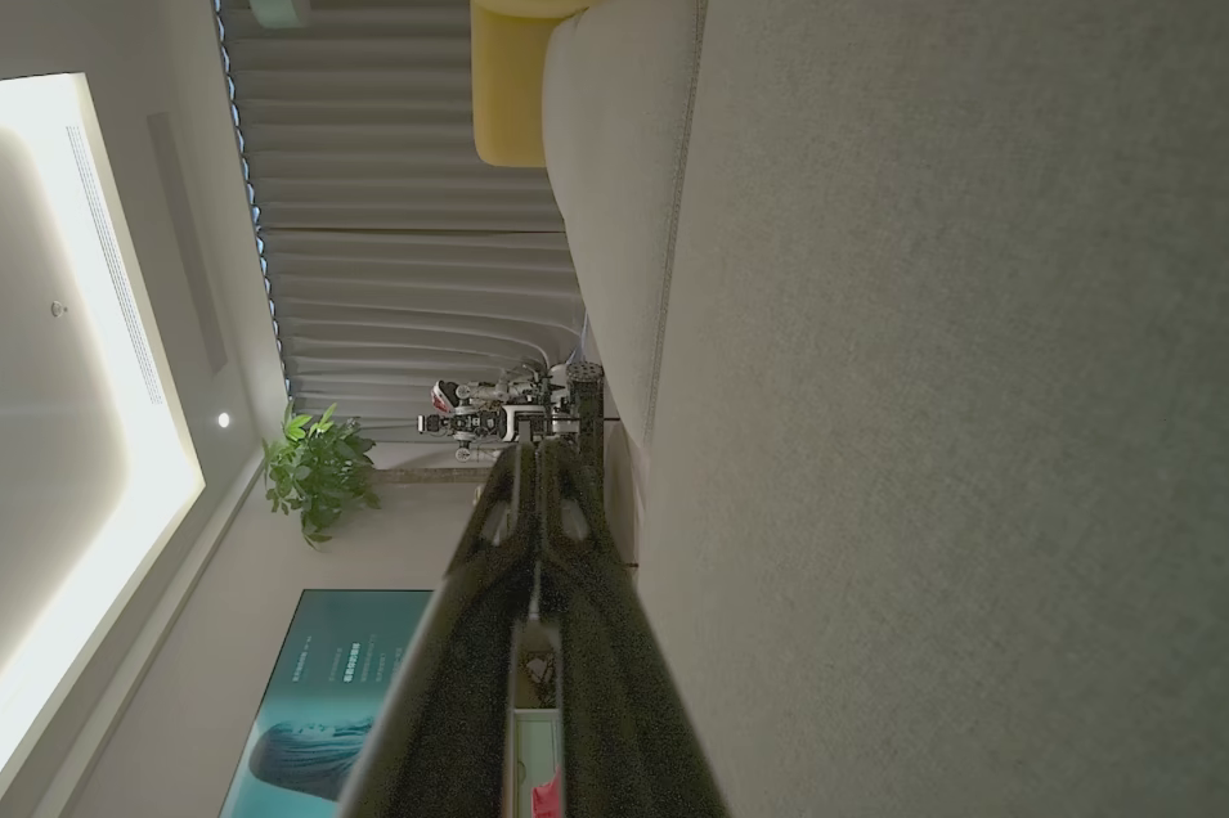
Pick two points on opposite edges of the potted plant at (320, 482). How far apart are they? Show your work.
True span ≈ 77.0 cm
Endpoints: (316, 415), (325, 541)
Apparent span = √((325 - 316)² + (541 - 415)²) = 126 px
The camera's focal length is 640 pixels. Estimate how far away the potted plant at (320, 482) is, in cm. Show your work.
Depth = focal length × true span / apparent span = 640 × 77.0 / 126 = 391.1 cm
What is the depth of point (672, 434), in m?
0.428
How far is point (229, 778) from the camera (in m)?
2.559
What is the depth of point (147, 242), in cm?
333.1
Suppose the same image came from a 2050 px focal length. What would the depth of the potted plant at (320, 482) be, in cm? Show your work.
Depth = focal length × true span / apparent span = 2050 × 77.0 / 126 = 1252.8 cm
